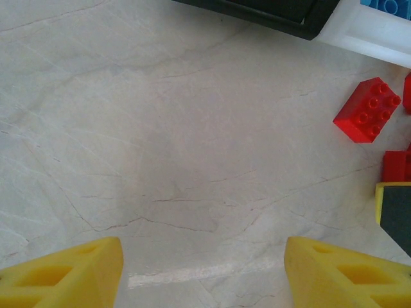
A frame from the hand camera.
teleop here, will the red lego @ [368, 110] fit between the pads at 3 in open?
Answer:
Yep
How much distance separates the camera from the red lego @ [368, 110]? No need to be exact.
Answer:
21 cm
